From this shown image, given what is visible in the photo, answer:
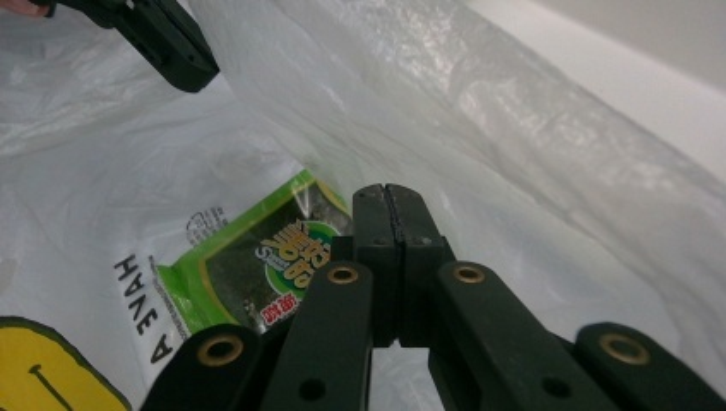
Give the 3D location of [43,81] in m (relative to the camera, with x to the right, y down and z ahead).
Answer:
(-0.318, -0.124, 0.370)

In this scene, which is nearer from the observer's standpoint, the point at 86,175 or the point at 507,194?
the point at 507,194

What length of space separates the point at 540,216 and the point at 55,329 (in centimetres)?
32.2

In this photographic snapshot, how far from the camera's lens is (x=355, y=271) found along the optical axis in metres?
0.074

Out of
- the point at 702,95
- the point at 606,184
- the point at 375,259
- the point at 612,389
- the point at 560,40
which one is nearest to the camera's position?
the point at 612,389

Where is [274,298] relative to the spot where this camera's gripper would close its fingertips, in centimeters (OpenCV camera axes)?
(-5.9, 4.8, 10.2)

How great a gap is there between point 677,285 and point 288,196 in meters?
0.236

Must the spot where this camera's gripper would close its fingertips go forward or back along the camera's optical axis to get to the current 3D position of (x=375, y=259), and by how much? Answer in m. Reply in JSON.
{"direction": "back", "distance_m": 0.032}

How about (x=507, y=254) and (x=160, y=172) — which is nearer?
(x=507, y=254)

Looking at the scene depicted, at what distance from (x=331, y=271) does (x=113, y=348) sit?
0.226m

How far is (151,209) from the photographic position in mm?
279

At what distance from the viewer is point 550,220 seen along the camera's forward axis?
23.9cm

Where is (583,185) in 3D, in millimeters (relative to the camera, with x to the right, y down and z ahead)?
(145, -13, 243)

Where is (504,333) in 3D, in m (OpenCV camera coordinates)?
(0.022, 0.020, 0.057)

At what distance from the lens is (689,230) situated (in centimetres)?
22.1

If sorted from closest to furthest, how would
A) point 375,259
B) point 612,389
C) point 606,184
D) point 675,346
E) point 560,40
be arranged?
point 612,389
point 375,259
point 675,346
point 606,184
point 560,40

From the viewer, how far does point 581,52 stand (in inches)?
12.32

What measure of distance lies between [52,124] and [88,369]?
9.65 inches

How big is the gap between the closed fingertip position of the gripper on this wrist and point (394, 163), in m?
0.159

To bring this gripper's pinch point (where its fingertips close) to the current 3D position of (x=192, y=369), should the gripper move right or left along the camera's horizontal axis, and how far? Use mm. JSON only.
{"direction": "left", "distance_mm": 33}

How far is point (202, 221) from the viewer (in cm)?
26.6

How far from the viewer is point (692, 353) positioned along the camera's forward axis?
7.64 inches

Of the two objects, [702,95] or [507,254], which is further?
[702,95]

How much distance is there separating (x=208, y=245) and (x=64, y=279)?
113 mm

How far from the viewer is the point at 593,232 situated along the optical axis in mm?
232

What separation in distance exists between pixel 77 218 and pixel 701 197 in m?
0.434

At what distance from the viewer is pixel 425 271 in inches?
3.13
